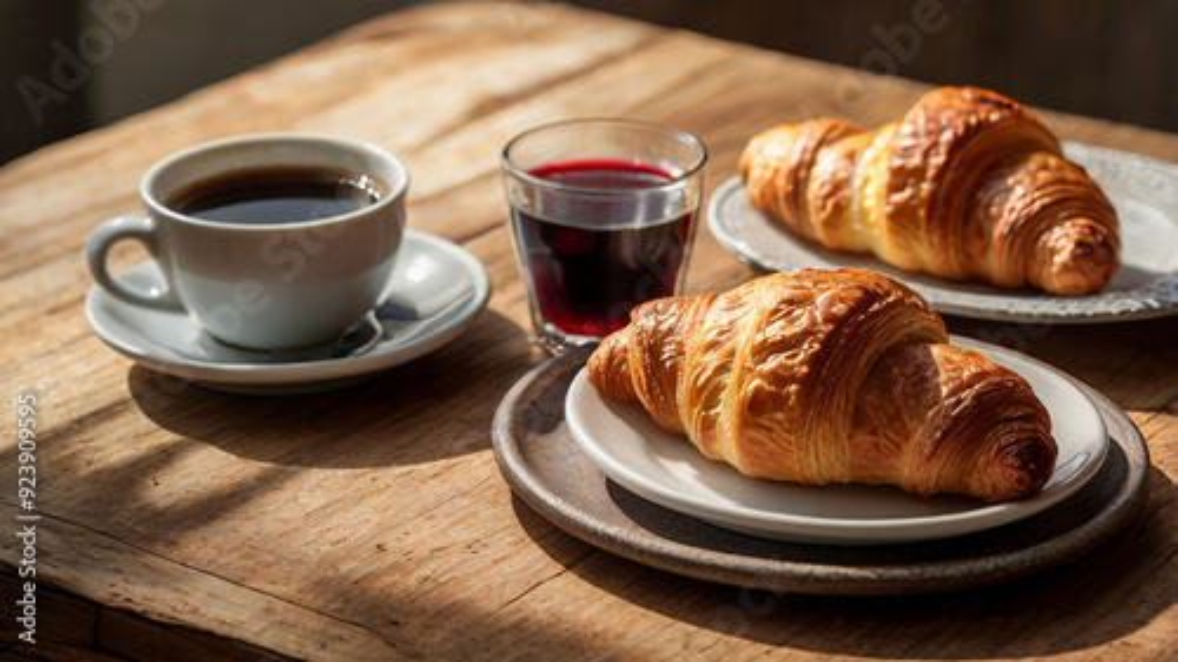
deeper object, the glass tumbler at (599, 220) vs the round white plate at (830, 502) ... glass tumbler
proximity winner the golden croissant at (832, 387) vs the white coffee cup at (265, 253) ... golden croissant
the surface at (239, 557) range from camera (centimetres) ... 67.3
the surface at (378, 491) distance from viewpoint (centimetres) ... 71.1
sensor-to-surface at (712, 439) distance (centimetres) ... 67.7
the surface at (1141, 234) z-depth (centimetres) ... 87.5
